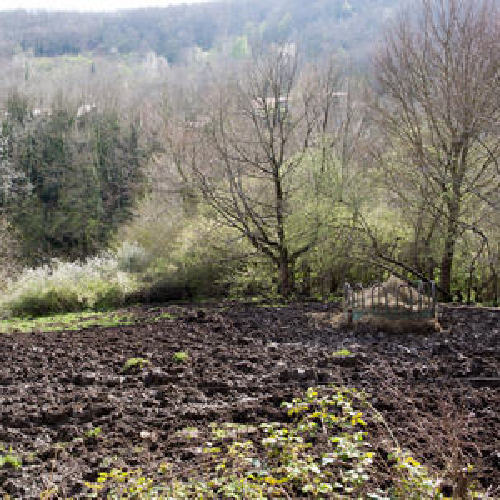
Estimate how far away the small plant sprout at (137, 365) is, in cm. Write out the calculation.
Edges: (120, 371), (150, 362)
True span ≈ 32.1 cm
Apparent span = sqrt((150 - 120)^2 + (371 - 362)^2) = 31 px
Focal length ≈ 520 px
Depth = focal length * true span / apparent span = 520 * 32.1 / 31 = 538.5 cm
